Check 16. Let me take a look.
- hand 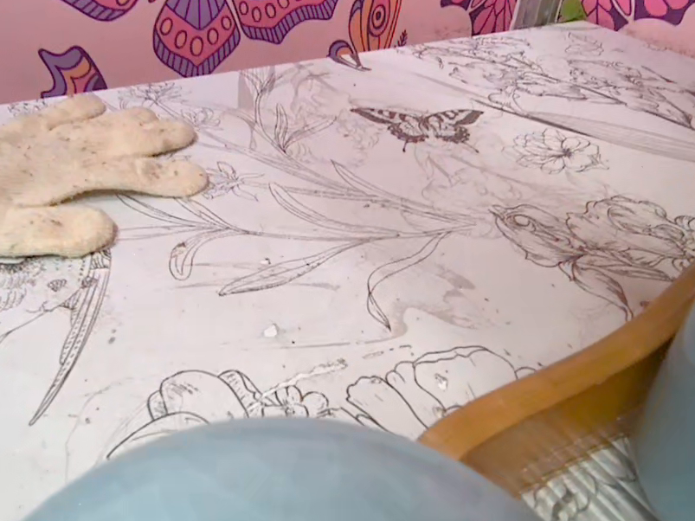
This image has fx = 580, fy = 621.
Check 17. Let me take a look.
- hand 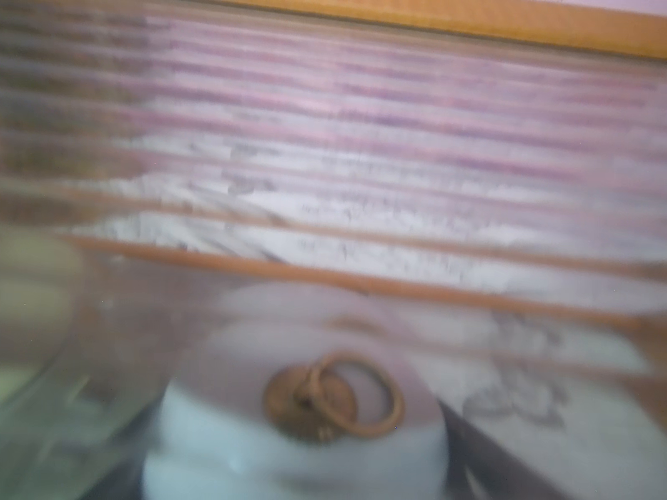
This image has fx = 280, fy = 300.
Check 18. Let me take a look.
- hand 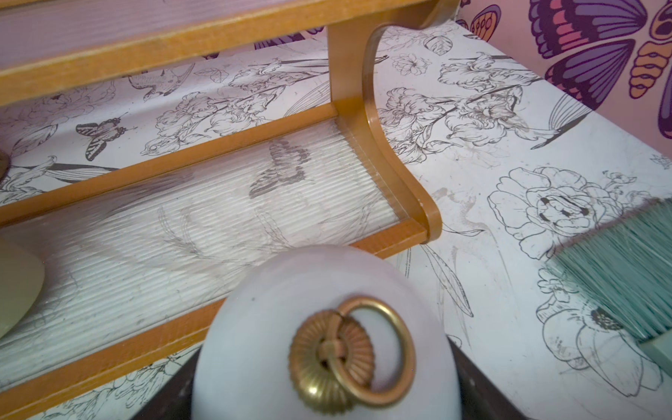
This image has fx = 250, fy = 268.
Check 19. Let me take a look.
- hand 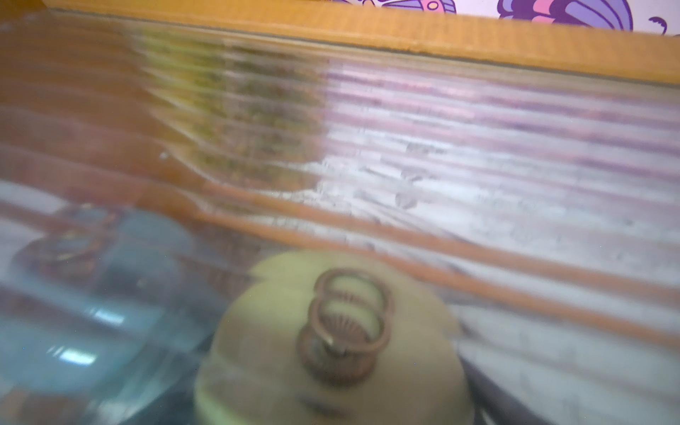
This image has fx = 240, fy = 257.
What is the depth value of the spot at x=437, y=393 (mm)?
73 millimetres
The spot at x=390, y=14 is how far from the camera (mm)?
321 millimetres
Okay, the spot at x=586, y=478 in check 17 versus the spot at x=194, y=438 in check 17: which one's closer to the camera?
the spot at x=194, y=438 in check 17
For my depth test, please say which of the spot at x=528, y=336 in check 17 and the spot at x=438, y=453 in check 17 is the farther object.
the spot at x=528, y=336 in check 17
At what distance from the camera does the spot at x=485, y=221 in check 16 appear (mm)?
312 millimetres
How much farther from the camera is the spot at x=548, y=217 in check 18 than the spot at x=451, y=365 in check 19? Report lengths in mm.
140 millimetres
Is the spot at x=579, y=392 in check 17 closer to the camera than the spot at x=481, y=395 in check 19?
no
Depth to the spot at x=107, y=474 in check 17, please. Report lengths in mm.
58 millimetres
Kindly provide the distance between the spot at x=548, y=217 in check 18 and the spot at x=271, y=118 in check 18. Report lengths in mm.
310 millimetres
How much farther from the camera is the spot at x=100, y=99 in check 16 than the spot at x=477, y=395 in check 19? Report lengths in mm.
317 millimetres
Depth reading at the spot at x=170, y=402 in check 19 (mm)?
63 millimetres
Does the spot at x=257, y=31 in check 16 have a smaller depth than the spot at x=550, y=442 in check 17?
no
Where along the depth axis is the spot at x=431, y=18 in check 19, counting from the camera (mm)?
315 millimetres
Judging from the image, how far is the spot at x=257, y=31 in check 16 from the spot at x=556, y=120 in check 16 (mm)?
276 millimetres
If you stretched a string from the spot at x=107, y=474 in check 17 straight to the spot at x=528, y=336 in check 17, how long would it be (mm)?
239 millimetres
